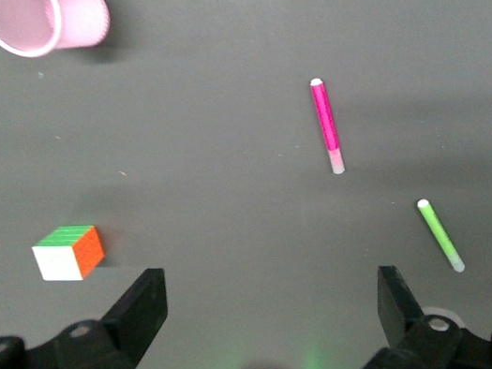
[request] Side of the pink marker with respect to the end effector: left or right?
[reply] Right
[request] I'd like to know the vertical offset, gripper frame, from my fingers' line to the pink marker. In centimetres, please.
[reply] Up: 10.6 cm
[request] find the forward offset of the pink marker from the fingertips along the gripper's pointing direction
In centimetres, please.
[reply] 31.3 cm
